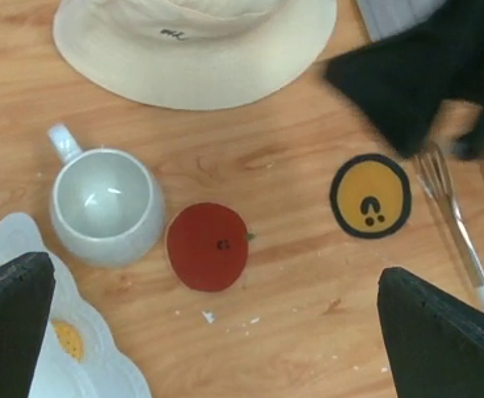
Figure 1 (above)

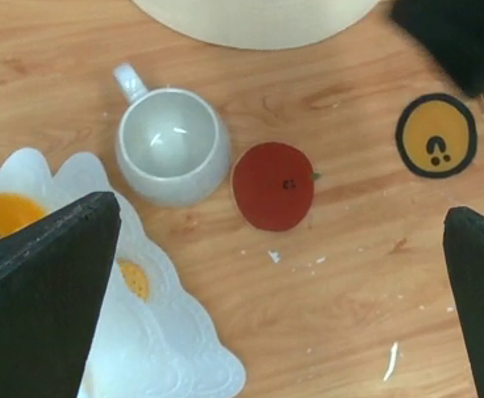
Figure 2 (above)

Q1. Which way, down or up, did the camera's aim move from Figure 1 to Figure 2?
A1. Down

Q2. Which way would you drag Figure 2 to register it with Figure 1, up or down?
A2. Down

